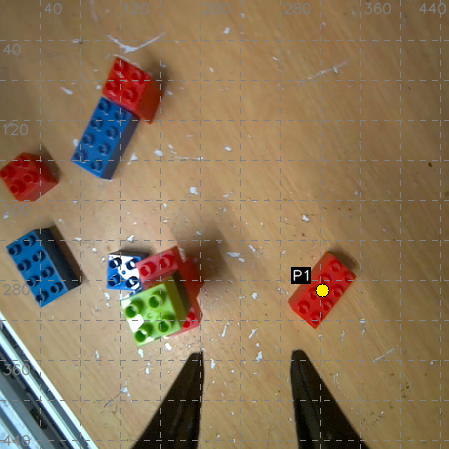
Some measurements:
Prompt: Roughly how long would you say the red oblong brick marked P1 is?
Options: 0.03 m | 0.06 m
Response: 0.06 m

